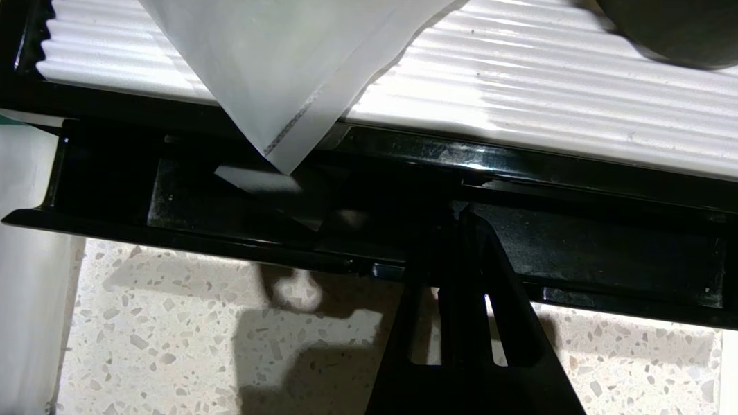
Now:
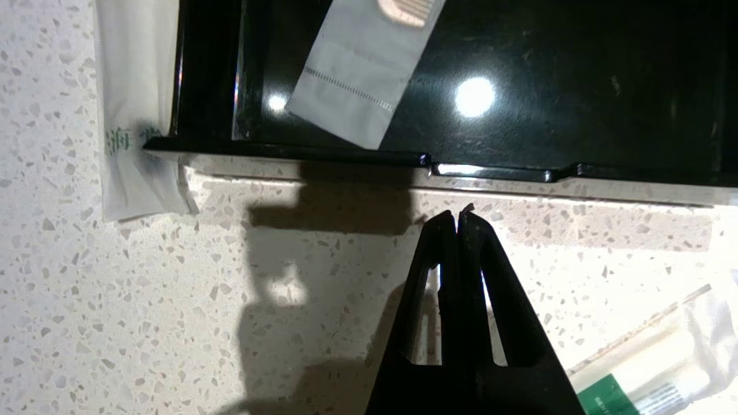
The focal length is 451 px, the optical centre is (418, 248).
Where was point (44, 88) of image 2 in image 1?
out of view
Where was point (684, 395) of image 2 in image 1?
out of view
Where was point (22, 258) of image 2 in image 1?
out of view
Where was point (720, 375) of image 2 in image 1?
out of view
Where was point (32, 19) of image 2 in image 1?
out of view
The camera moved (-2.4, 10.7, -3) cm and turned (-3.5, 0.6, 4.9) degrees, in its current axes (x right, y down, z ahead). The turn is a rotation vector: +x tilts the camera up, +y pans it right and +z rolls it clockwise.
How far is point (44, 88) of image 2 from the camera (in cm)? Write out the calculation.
Match in image 1: out of view, so can't triangulate
Depth ≈ 18.7 cm
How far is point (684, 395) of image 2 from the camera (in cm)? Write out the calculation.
Match in image 1: out of view, so can't triangulate
Depth ≈ 18.7 cm
